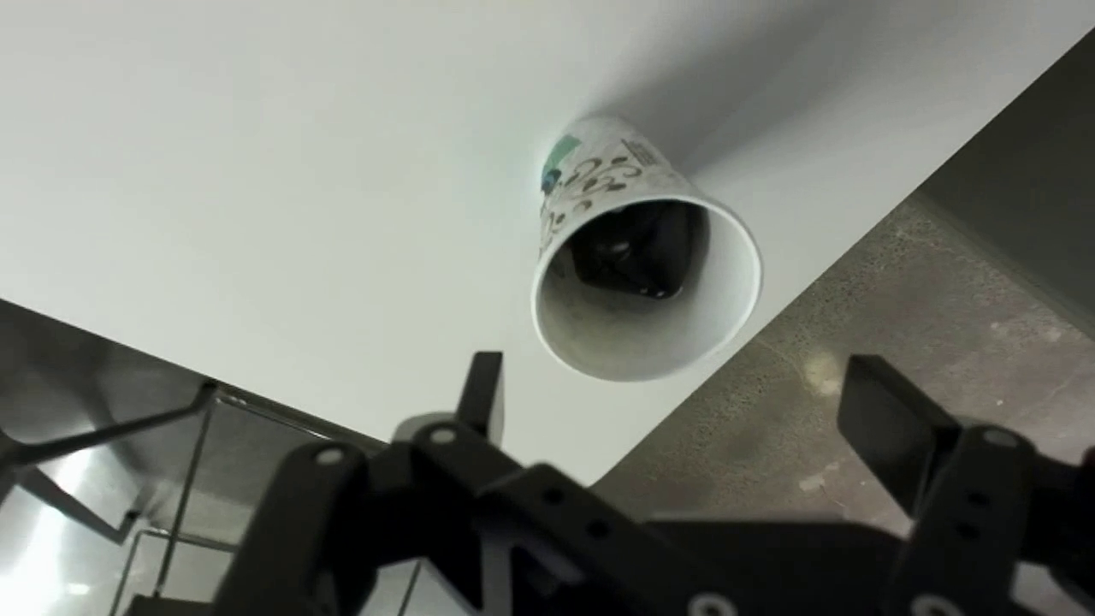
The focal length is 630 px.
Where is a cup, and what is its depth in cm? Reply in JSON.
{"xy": [625, 336], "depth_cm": 29.0}
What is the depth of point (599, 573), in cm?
7.5
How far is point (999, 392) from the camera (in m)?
1.781
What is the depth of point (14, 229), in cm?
32.0
